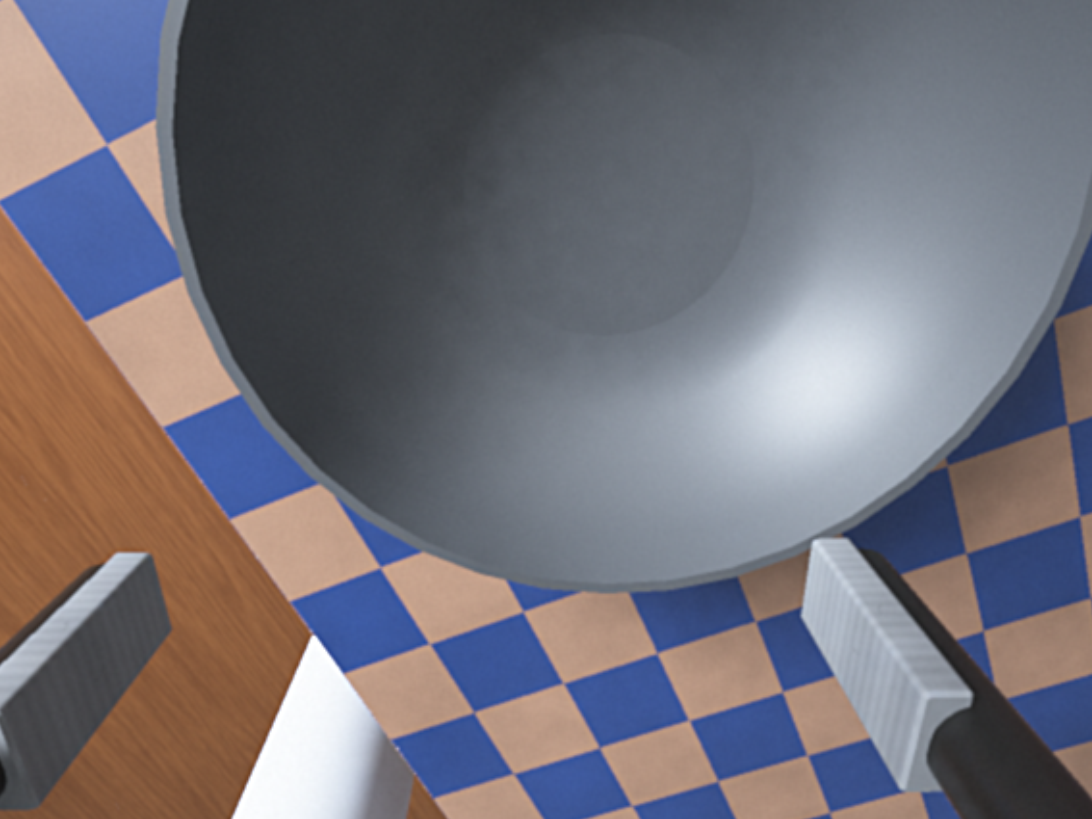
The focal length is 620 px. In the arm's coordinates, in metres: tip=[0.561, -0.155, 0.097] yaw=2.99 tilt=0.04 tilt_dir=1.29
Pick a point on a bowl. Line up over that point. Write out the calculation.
Bowl: at (632, 209)
Where the gripper would land: (505, 407)
Error right in the image ≈ 0.036 m
Error up in the image ≈ 0.052 m
Image right, in the arm's axes = (cos(yaw), sin(yaw)) = (cos(2.99), sin(2.99)) = (-0.989, 0.151)
Image up, in the arm's axes = (-sin(yaw), cos(yaw)) = (-0.151, -0.989)
Move = error right · image right + error up · image up = 0.036 · (-0.989, 0.151) + 0.052 · (-0.151, -0.989) = (-0.043, -0.046) m
Target = tip + move = (0.561, -0.155) + (-0.043, -0.046) = (0.518, -0.201) m
Distance to move = √((-0.043)² + (-0.046)²) = 0.063 m
Lined up already (within 0.02 m)? 0.063 ≥ 0.02, so no
